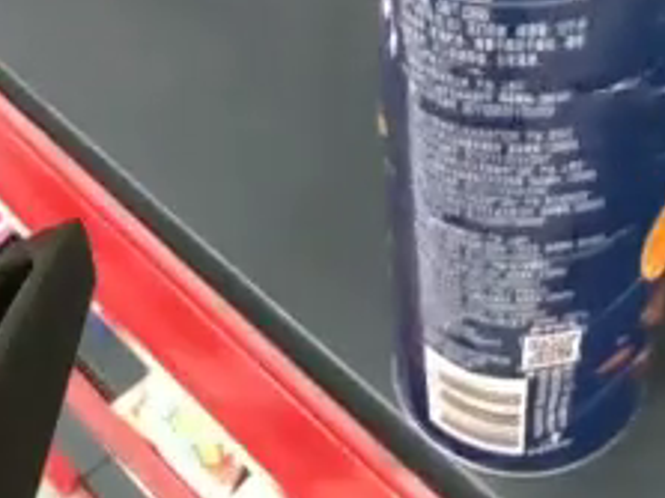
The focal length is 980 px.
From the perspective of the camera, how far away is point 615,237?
176 mm

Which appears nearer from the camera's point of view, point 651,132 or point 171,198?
point 651,132

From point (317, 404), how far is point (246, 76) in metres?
0.136

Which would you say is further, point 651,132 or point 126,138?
point 126,138

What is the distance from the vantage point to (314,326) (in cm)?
27.8

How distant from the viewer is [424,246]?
18.9 cm

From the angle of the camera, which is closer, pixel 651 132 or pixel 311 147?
pixel 651 132

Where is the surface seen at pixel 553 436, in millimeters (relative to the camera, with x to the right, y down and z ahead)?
(52, 45, 227)

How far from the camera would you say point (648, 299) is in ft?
0.658

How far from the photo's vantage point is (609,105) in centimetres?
15.0

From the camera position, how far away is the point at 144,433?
0.729 m

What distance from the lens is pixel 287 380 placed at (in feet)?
0.894

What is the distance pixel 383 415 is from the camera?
10.13 inches

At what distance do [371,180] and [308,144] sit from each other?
0.027 m

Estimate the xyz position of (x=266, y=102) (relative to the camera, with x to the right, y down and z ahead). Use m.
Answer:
(-0.023, -0.050, 0.341)

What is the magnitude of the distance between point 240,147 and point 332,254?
0.188 ft

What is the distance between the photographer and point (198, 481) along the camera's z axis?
701 mm

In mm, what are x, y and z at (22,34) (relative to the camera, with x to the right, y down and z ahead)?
(-117, -81, 378)

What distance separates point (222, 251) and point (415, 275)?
110 mm

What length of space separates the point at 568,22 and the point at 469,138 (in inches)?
1.11

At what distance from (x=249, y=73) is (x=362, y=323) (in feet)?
0.390
